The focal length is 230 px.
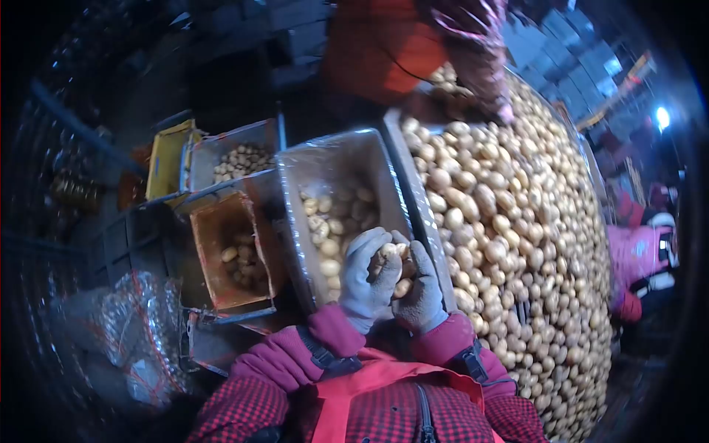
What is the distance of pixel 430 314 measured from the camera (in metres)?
0.30

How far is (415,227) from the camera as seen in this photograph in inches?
17.81

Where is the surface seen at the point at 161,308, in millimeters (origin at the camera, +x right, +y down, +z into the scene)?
(-852, 383, 717)

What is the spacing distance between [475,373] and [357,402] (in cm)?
18.1

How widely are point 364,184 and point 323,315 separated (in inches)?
18.09

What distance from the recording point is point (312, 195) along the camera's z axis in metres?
0.68

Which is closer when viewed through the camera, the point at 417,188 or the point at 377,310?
the point at 377,310

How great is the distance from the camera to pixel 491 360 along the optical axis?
0.26 m

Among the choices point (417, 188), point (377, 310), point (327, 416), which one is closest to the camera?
point (327, 416)

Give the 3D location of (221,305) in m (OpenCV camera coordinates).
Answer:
(-0.333, 0.212, 0.502)

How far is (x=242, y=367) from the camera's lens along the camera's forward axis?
26.3 centimetres

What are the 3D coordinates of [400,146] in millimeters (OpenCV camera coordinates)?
(112, -171, 466)

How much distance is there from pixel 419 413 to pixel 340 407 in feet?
0.25

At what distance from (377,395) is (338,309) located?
0.14 m

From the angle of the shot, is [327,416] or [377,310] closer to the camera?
[327,416]

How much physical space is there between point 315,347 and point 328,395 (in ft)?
0.38

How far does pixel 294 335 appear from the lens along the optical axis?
1.013 ft

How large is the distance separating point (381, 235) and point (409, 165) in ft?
0.67

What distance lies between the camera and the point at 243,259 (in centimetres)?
84.6

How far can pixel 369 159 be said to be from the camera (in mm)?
582

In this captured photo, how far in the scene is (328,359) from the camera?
298 mm

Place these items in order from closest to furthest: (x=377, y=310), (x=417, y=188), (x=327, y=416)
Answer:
(x=327, y=416)
(x=377, y=310)
(x=417, y=188)

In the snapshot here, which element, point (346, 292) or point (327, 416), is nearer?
point (327, 416)
